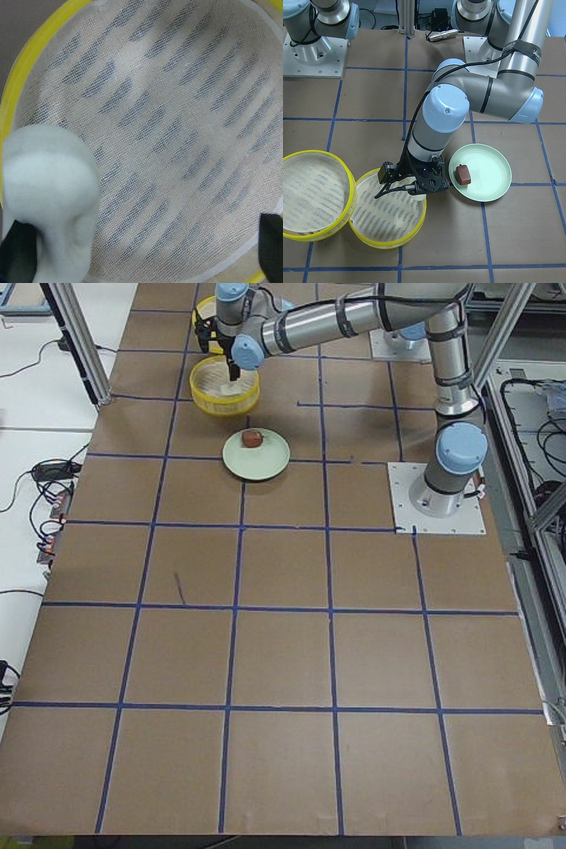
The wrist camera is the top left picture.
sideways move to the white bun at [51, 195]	left 4.0 centimeters
